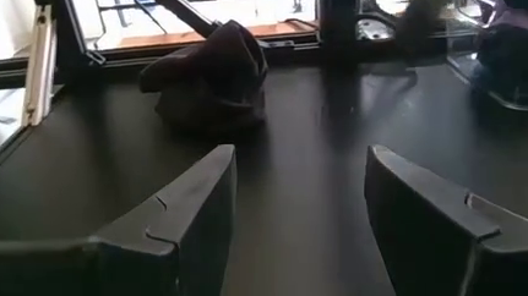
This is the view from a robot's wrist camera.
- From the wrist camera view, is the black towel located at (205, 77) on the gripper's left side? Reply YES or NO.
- YES
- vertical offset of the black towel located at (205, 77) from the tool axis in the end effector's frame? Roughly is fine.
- 0.06 m down
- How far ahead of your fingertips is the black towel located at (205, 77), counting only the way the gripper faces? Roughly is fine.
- about 0.25 m
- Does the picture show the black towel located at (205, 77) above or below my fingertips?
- above
